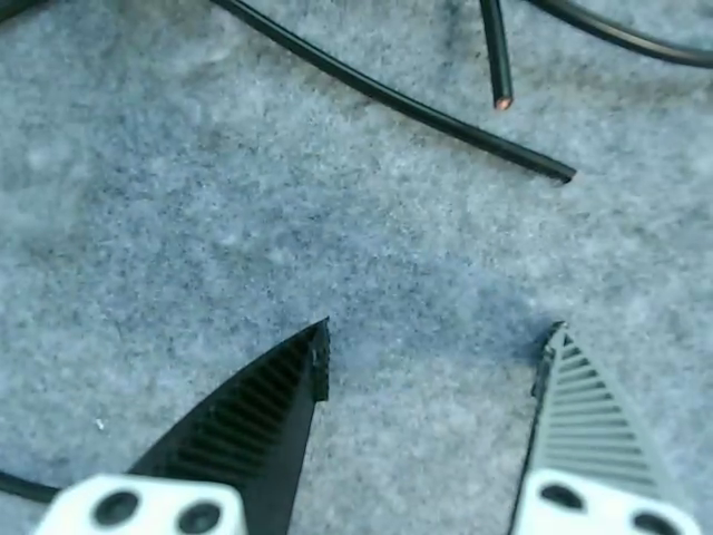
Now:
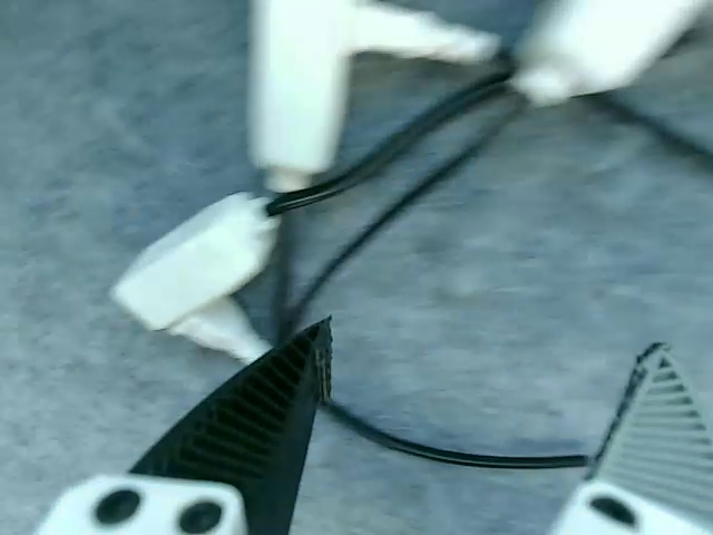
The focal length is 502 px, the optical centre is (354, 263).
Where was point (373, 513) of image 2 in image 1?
out of view
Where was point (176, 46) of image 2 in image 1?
out of view
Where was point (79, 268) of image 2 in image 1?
out of view
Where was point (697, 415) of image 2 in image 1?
on the gripper
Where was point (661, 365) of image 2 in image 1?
on the gripper
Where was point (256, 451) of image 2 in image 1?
on the gripper
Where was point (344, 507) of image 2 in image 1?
out of view
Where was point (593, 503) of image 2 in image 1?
on the gripper
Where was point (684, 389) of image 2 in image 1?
on the gripper
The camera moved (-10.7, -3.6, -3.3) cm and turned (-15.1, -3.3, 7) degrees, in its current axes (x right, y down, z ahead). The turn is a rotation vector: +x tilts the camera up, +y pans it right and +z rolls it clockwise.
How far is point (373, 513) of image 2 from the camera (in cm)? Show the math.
In image 1: out of view, so can't triangulate
Depth ≈ 21.4 cm
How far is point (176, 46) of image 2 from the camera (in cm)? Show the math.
In image 1: out of view, so can't triangulate
Depth ≈ 17.9 cm
